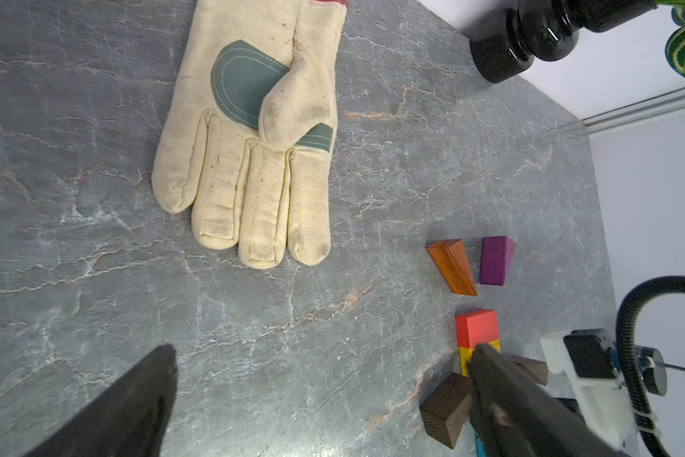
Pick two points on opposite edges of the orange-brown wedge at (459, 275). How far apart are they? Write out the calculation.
Real span ≈ 6.7 cm
Edges: (442, 240), (469, 295)
Apparent span = √((469 − 442)² + (295 − 240)²) = 61 px
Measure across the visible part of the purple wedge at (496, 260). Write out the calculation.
Real span ≈ 5.7 cm
Edges: (495, 285), (499, 236)
Apparent span = √((499 − 495)² + (285 − 236)²) = 49 px
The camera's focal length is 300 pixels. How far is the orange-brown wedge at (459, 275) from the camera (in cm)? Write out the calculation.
Distance = focal length × real span / apparent span = 300 × 6.7 / 61 = 33.0 cm
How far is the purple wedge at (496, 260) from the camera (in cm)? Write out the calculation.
Distance = focal length × real span / apparent span = 300 × 5.7 / 49 = 34.9 cm
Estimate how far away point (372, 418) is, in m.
0.262
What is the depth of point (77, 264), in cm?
17.5
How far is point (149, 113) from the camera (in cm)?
20.8
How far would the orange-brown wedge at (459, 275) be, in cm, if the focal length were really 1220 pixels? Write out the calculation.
Distance = focal length × real span / apparent span = 1220 × 6.7 / 61 = 134.0 cm
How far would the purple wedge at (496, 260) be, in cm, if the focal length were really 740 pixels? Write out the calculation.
Distance = focal length × real span / apparent span = 740 × 5.7 / 49 = 86.1 cm
